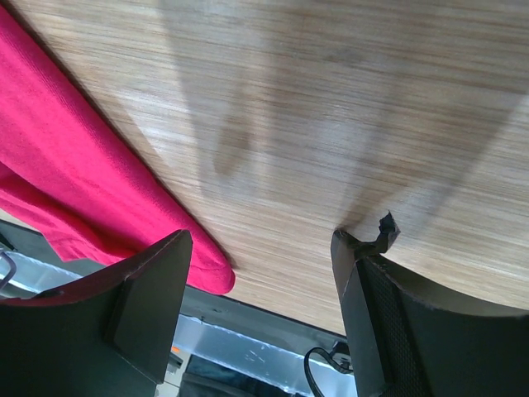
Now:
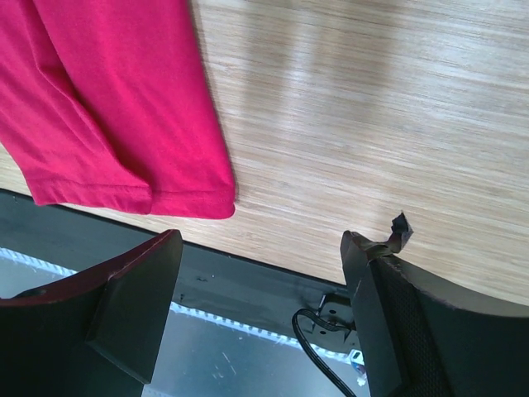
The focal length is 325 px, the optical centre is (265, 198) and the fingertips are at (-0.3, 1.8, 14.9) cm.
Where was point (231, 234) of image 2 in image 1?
[237, 291]
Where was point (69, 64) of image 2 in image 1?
[23, 173]
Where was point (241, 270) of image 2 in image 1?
[252, 313]
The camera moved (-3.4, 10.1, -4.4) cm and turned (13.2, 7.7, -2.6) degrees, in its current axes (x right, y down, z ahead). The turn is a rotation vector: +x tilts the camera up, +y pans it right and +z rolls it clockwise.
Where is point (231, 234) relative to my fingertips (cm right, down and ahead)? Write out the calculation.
In image 1: (237, 291)
Lens distortion: small
Without the rotation = (237, 291) rotated by (-13.2, -7.7, 2.6) degrees = (180, 380)
Disparity in y = 380 − 234 = 146 px
Pixels from centre = 380 − 198 = 182 px
Depth = (focal length × move down − pixels from centre × move ahead) / disparity = (325 × 10.1 − 182 × (-4.4)) / 146 = (3282.5 − (-800.8)) / 146 = 4083.3 / 146 = 28.0 cm
Right of the camera = (x − centre x) × depth / focal length = (231 − 265) × 28.0 / 325 = -2.9 cm
Down from the camera = (y − centre y) × depth / focal length = (234 − 198) × 28.0 / 325 = 3.1 cm
From the fingertips = (right, down, depth) − fingertips = (-2.9, 3.1, 28.0) − (-0.3, 1.8, 14.9) = (-2.6, 1.3, 13.1) cm
Between the fingers? no
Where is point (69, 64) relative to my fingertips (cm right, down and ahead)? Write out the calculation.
In image 1: (23, 173)
Lens distortion: small
Without the rotation = (23, 173) rotated by (-13.2, -7.7, 2.6) degrees = (-55, 236)
Disparity in y = 236 − 64 = 172 px
Pixels from centre = 236 − 198 = 38 px
Depth = (focal length × move down − pixels from centre × move ahead) / disparity = (325 × 10.1 − 38 × (-4.4)) / 172 = (3282.5 − (-167.2)) / 172 = 3449.7 / 172 = 20.1 cm
Right of the camera ≈ -12.3 cm
Down from the camera ≈ -8.4 cm
From the fingertips = (right, down, depth) − fingertips = (-12.3, -8.4, 20.1) − (-0.3, 1.8, 14.9) = (-12.0, -10.2, 5.2) cm
Between the fingers? no
